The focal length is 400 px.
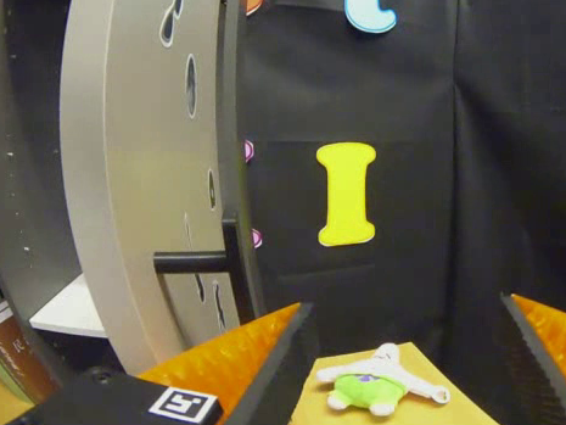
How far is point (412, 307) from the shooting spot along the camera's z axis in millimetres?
1340

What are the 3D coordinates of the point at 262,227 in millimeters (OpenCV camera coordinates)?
(-61, 49, 1152)

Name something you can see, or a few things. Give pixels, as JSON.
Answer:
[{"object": "black bar handle", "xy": [197, 261]}, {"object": "dark grey cabinet", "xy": [7, 146]}, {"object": "white shelf", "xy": [71, 311]}]

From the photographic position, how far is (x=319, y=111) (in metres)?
1.094

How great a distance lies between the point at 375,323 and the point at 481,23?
1.213m

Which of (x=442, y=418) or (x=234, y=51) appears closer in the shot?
(x=234, y=51)

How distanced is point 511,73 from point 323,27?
0.578m

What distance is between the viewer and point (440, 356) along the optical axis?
1456 millimetres

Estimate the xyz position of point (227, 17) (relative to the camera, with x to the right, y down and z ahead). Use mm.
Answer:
(-82, -257, 425)

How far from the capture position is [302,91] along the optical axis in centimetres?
106.7

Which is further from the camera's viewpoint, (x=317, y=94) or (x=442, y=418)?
(x=317, y=94)

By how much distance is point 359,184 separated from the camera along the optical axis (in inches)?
46.51

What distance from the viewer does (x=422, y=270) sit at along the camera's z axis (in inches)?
51.95

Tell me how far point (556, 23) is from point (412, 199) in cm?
76.1

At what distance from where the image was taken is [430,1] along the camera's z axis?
3.514ft

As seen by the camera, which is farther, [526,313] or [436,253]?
[436,253]

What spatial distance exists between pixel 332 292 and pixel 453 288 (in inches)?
18.14

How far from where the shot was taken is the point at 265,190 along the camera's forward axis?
3.688 feet
